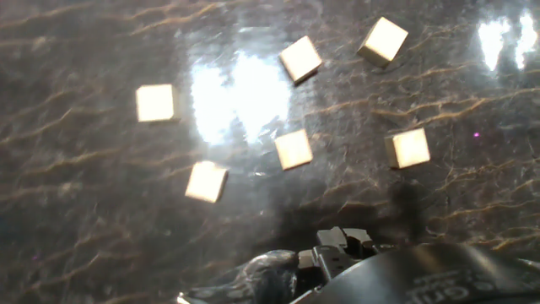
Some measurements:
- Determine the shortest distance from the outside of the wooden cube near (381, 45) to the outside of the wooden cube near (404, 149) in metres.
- 0.068 metres
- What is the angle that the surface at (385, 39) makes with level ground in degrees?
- 1 deg
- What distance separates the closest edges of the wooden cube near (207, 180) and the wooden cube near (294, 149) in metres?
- 0.051 metres
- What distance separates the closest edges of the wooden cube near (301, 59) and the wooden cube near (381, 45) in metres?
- 0.040 metres
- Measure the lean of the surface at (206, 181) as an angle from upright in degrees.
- 88 deg
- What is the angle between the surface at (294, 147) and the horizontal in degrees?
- 4 deg
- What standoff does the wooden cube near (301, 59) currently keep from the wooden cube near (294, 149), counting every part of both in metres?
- 0.045 metres
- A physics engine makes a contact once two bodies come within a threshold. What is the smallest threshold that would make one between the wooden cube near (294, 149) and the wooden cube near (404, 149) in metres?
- 0.076 metres
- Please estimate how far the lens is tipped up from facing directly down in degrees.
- 1 deg
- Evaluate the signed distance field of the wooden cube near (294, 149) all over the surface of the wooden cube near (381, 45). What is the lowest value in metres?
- 0.095 metres
